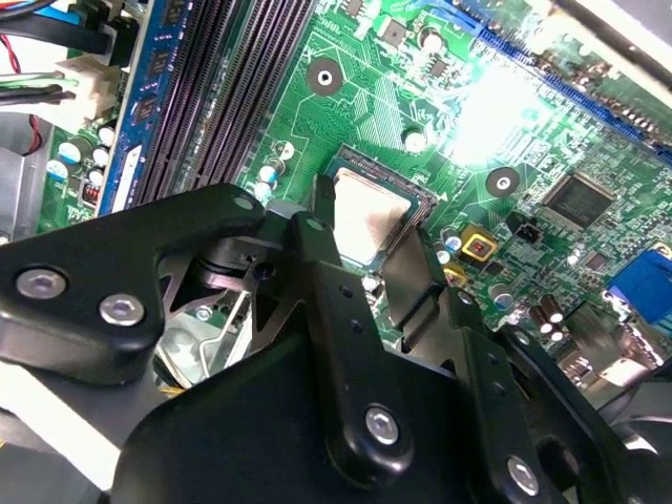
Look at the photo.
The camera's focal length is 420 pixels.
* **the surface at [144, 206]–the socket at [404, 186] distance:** 4 inches
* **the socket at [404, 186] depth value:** 6 inches
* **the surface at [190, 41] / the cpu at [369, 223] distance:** 3 inches
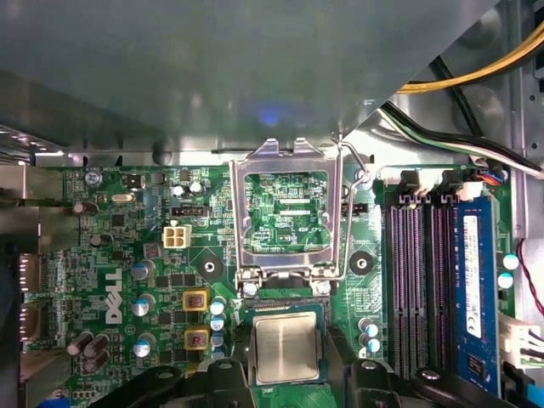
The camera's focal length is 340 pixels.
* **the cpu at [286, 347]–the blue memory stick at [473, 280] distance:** 4 inches
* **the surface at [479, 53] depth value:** 7 inches
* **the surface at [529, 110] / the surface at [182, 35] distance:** 8 inches
